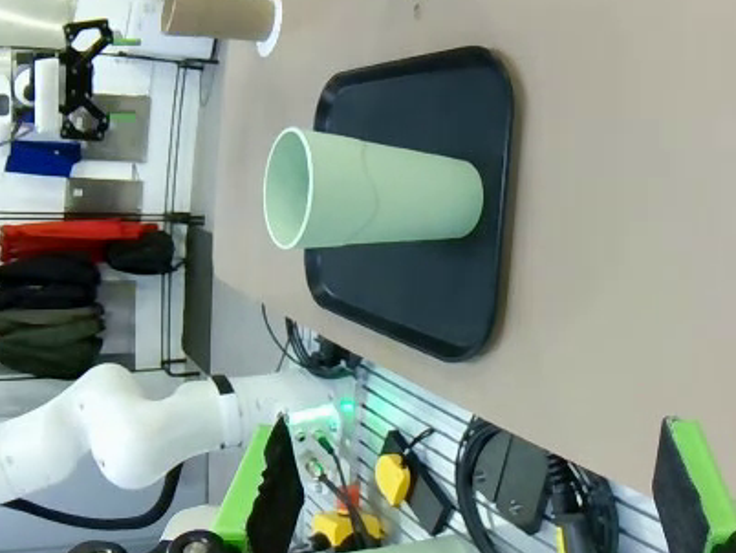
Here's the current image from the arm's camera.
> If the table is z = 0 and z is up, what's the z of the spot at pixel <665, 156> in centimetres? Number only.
0.0
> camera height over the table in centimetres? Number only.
34.9
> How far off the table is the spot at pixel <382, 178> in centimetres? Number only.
10.2
